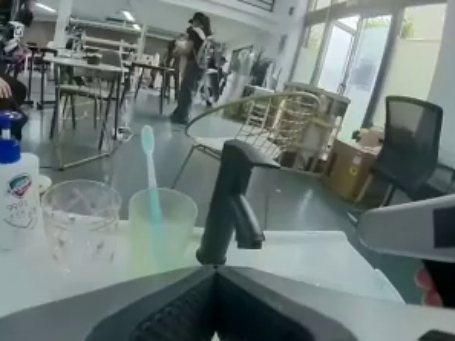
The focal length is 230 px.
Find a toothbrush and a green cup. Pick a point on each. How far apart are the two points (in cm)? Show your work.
Toothbrush: at (147, 141), depth ≈ 27.0 cm
Green cup: at (161, 228), depth ≈ 24.6 cm
Offset in the image plane ≈ 10.0 cm
Depth offset = 27.0 - 24.6 = 2.4 cm
Total distance = sqrt(offset in the image plane^2 + depth offset^2) = sqrt(10.0^2 + 2.4^2) = 10.3 cm
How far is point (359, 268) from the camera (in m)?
0.34
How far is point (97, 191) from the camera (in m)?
0.28
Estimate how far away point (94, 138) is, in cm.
189.8
